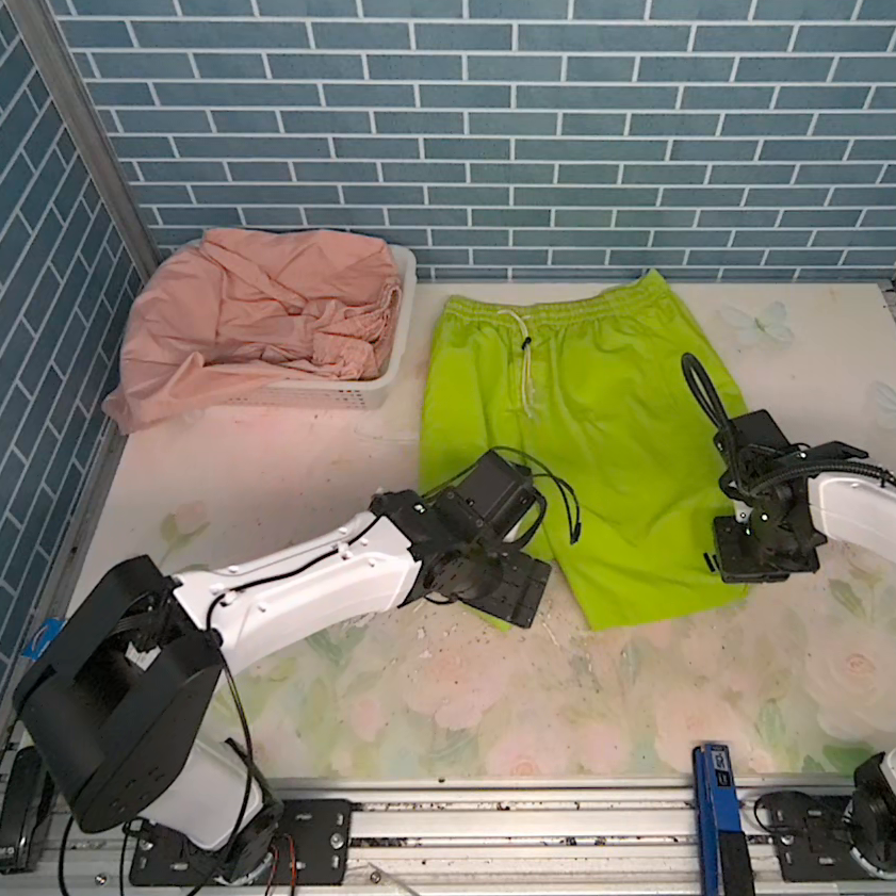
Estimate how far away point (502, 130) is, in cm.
107.4
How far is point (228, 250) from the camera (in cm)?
114.9
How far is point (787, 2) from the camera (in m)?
0.937
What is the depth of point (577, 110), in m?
1.054
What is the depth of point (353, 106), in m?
1.044
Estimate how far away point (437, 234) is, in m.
1.222
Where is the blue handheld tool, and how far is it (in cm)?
(729, 890), 68.4 cm
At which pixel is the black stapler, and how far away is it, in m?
(26, 808), 0.737 m
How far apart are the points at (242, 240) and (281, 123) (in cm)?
19.1
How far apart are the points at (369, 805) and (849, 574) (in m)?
0.599
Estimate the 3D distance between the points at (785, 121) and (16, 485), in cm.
107.0
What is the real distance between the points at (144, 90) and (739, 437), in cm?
86.4
